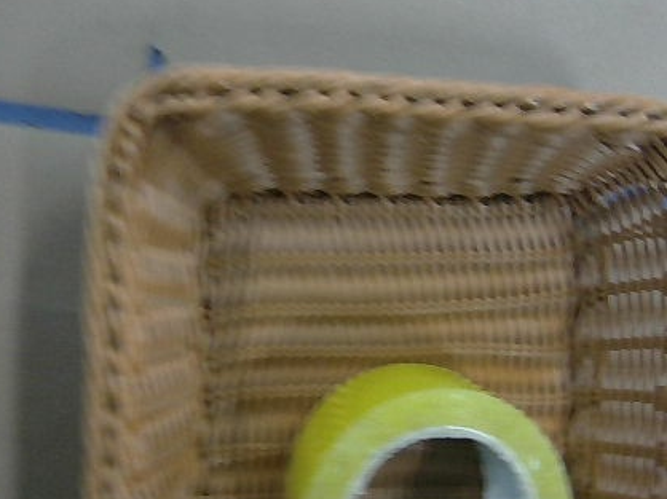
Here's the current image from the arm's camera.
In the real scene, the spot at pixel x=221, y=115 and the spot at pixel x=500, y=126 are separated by 10.6 centimeters, point to point.
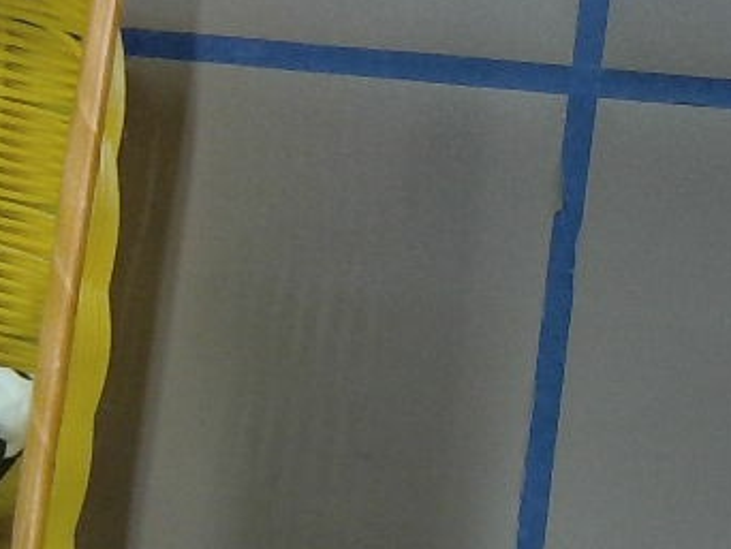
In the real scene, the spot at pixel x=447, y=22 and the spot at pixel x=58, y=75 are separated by 14.0 centimeters, point to point.
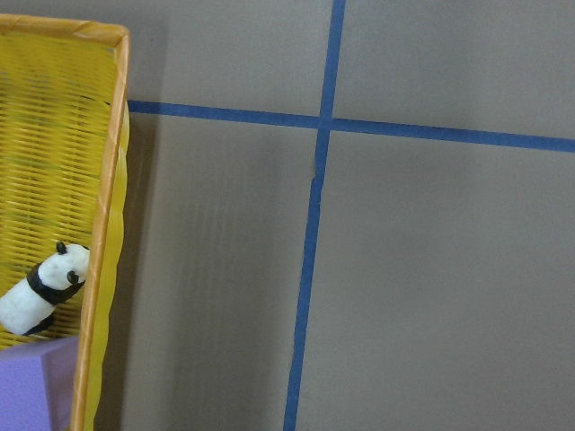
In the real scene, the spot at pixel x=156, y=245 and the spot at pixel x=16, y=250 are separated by 12.1 centimeters, point to point.
